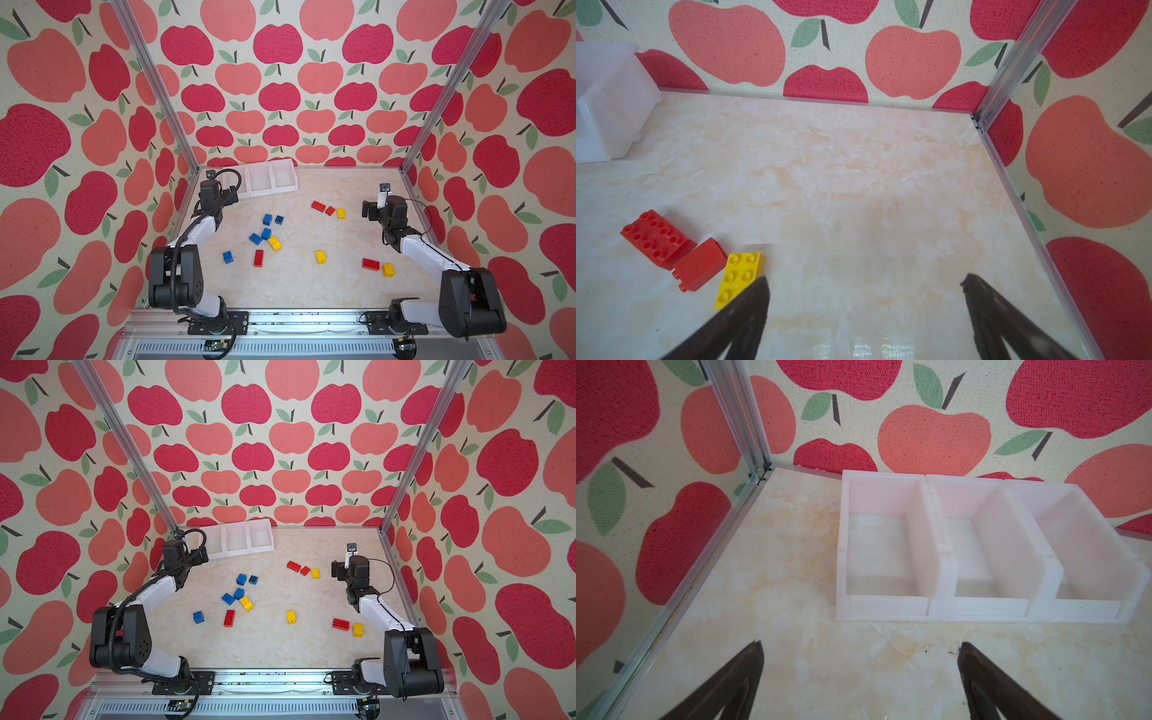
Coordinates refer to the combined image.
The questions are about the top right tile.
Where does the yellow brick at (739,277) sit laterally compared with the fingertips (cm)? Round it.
left: 13 cm
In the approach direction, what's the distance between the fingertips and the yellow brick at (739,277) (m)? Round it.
0.07 m
